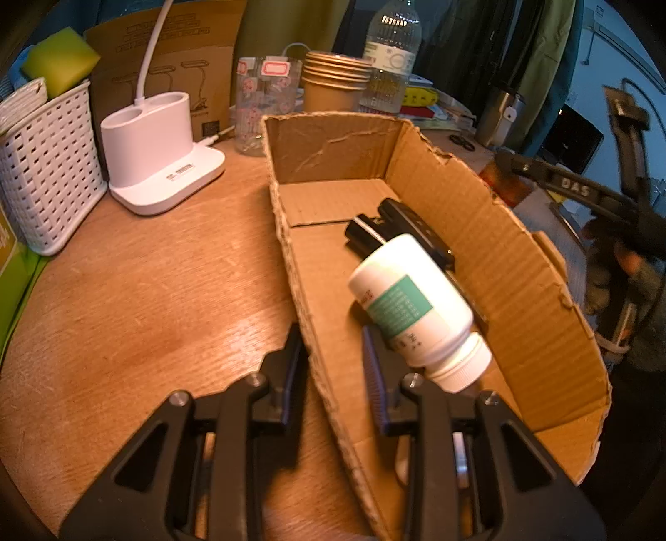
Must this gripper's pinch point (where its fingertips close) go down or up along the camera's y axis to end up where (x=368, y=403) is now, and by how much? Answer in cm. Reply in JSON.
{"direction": "down", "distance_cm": 3.2}

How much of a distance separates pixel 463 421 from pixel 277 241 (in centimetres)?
14.9

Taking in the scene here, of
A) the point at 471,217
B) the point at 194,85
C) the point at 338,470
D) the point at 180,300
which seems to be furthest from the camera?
the point at 194,85

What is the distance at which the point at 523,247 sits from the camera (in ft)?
0.377

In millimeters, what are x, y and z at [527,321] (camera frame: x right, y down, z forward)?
(115, 31, 114)

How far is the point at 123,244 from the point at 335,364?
0.168 m

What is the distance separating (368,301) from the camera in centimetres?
11.6

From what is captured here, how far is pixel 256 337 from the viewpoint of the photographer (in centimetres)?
12.6

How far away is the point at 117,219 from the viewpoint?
151mm

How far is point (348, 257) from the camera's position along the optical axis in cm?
16.9

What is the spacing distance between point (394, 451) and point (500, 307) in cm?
10.5

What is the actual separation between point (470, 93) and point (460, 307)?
1213 mm

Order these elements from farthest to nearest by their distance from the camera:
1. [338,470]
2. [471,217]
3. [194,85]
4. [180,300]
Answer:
[194,85], [471,217], [180,300], [338,470]

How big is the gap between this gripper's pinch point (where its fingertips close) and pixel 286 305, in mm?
31

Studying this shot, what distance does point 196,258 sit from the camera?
0.148 meters

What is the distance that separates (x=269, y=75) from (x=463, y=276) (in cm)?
22.8

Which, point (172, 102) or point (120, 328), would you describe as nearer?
point (120, 328)

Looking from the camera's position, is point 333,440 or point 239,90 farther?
point 239,90

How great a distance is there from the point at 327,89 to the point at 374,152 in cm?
8.7

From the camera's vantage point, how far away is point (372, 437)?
102 mm

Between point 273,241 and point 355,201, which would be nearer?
point 273,241

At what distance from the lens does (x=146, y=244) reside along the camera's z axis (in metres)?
0.145

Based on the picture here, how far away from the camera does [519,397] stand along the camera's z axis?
0.114 metres

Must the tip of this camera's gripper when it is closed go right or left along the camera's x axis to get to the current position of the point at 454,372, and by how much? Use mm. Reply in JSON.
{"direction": "right", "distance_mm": 54}

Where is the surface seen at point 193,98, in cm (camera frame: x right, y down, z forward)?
(-14.5, -18.0, 19.6)

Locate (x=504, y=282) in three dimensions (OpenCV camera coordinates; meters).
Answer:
(0.106, 0.008, 0.130)

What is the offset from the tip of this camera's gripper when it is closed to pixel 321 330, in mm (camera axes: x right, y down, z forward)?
(-5, -2, 3)
